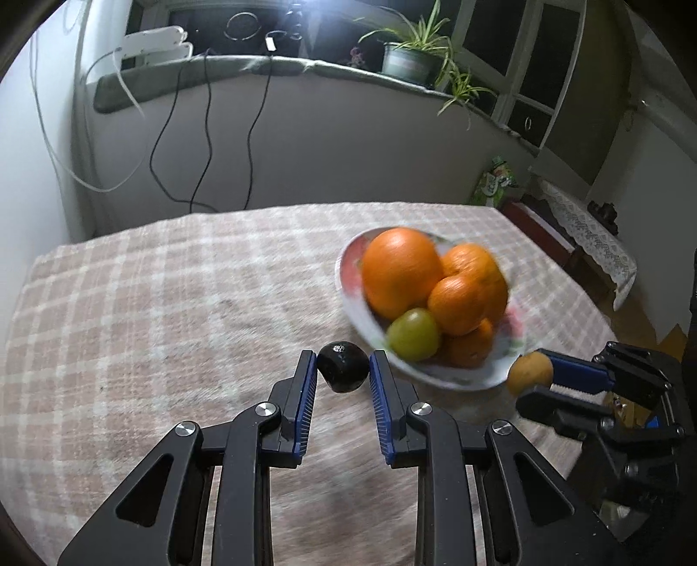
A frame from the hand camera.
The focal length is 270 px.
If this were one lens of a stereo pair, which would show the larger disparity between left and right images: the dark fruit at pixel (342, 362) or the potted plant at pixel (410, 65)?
the dark fruit
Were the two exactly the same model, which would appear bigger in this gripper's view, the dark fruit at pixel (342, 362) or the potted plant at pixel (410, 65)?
the dark fruit
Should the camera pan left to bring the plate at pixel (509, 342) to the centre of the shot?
no
